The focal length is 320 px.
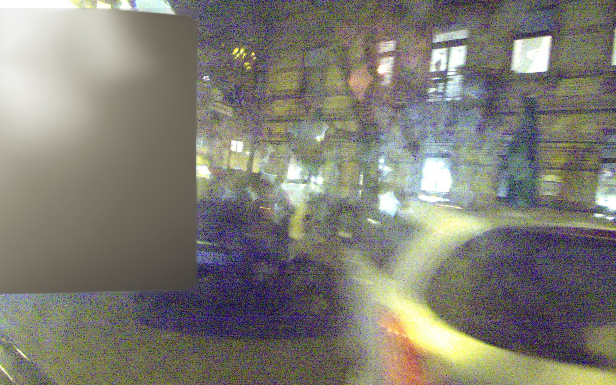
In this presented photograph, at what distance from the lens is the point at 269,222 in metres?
3.38

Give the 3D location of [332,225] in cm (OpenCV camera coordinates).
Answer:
(61, 62, 835)

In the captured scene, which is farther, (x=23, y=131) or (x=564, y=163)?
(x=23, y=131)

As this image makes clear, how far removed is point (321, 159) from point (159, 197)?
8.23 m

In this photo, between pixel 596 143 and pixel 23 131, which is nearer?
pixel 596 143

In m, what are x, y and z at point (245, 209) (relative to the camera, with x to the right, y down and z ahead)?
(-0.65, 0.09, 3.22)

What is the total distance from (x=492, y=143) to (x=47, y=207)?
10.8 m

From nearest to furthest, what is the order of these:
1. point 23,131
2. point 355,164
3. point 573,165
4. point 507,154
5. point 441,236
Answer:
point 441,236 < point 573,165 < point 507,154 < point 355,164 < point 23,131

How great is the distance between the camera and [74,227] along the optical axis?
432cm

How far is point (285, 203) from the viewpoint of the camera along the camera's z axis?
3.36 m

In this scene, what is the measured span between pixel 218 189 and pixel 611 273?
9.73ft

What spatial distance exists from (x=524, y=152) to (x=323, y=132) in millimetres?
6056

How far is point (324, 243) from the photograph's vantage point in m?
8.30

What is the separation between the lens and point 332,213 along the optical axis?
27.7 ft

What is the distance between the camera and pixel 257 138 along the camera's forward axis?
603 inches

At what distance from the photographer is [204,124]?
34.1ft

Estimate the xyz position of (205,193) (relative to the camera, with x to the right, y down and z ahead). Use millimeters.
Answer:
(-1058, -78, 3221)

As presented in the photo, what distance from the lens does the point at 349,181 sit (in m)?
12.4

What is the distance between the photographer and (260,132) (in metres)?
15.4

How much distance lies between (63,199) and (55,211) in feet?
0.60

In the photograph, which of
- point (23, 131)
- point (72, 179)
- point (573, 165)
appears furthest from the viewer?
point (23, 131)

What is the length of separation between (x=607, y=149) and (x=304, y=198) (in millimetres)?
8676

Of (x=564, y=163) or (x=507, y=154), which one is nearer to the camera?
(x=564, y=163)
